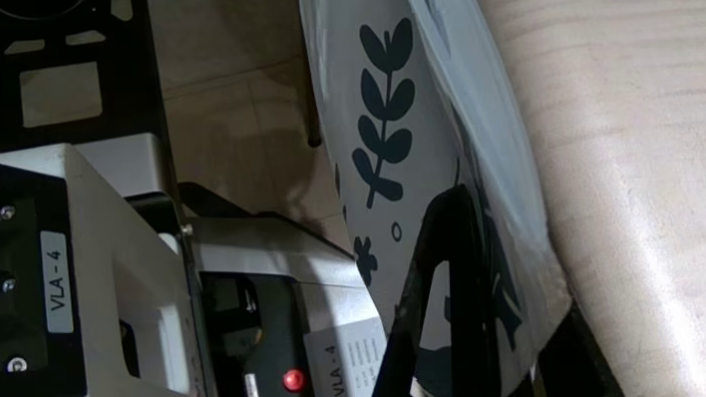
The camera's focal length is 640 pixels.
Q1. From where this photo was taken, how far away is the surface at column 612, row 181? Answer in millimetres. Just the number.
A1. 320

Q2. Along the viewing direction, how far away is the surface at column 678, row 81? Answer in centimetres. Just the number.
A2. 33.5

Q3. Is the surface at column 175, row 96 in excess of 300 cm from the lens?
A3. No.

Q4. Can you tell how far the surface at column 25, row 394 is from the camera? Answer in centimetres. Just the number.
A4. 23.3

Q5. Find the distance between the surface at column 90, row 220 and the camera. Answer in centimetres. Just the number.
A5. 29.8

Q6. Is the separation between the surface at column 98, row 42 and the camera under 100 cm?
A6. Yes.

